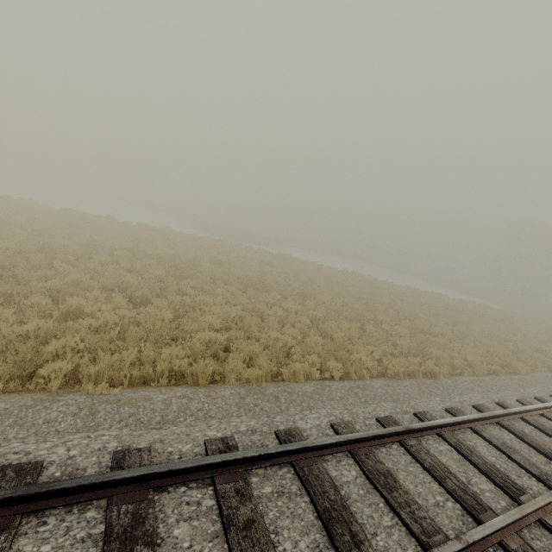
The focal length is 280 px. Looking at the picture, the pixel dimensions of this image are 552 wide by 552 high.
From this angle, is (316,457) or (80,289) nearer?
(316,457)

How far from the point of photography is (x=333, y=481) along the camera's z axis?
361 cm

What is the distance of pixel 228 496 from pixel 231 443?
2.37 ft

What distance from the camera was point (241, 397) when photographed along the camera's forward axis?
5113 mm

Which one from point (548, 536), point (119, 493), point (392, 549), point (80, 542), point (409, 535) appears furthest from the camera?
point (548, 536)

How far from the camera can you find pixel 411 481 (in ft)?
13.2

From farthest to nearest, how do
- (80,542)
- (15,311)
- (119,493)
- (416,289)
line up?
(416,289)
(15,311)
(119,493)
(80,542)

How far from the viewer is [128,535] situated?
8.28 ft

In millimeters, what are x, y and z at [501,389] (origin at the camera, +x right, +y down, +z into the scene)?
(7016, 3528, 8586)

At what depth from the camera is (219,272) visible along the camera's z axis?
48.3 feet

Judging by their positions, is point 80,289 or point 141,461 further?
point 80,289

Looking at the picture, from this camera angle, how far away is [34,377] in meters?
4.78

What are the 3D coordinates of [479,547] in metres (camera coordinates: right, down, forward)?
(2.38, 3.17, 3.22)

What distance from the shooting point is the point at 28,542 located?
2354 millimetres

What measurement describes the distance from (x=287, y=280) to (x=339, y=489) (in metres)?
13.8

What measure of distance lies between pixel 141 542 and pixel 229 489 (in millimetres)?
967

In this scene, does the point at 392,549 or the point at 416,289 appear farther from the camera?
the point at 416,289

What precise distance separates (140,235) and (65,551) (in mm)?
19025

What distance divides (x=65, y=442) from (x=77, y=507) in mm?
910

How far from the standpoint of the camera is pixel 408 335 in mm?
12422
